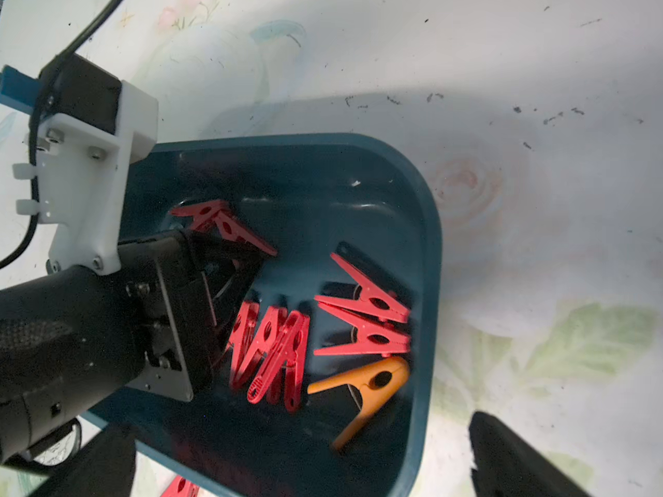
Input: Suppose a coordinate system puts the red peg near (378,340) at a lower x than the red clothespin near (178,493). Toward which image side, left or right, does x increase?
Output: left
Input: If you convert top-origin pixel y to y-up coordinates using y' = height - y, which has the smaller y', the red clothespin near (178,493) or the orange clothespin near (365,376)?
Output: the red clothespin
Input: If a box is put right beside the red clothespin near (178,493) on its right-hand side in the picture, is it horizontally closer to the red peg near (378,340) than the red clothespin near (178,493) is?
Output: yes
